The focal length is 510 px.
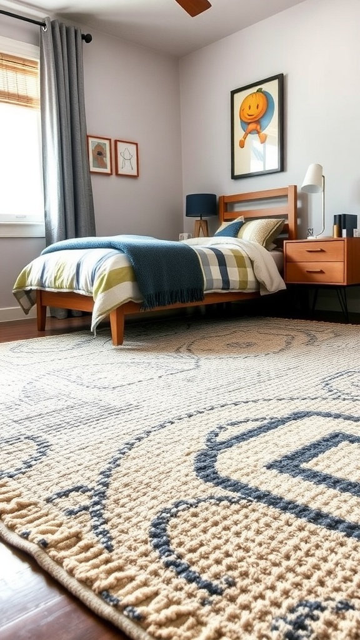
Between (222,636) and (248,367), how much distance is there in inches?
58.2

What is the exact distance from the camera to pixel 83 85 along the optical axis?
169 inches

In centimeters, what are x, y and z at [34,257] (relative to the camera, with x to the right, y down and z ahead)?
(-121, -52, 423)

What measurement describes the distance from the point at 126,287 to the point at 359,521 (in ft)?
6.19

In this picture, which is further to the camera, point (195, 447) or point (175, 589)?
point (195, 447)

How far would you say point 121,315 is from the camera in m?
2.63

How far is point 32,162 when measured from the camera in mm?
4215

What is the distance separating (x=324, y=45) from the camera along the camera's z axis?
13.1 ft

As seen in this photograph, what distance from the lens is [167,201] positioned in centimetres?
523

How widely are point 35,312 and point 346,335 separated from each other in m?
2.59

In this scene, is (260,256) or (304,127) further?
(304,127)

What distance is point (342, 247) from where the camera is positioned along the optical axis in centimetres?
335

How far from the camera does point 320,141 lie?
13.3ft

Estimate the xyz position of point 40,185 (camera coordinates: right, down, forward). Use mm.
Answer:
(-1148, -1112, 4227)

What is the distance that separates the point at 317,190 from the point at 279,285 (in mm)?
901

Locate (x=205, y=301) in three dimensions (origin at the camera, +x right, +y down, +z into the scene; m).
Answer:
(0.16, -0.11, 3.10)

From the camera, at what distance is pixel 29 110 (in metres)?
4.15

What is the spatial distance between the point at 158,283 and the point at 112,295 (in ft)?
0.93

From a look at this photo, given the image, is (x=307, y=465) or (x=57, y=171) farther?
(x=57, y=171)

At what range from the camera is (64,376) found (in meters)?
1.97

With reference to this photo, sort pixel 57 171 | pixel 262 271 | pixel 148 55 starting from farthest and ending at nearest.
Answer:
pixel 148 55, pixel 57 171, pixel 262 271

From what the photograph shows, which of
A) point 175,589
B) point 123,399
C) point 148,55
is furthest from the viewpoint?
point 148,55

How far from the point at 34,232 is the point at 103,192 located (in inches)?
31.8
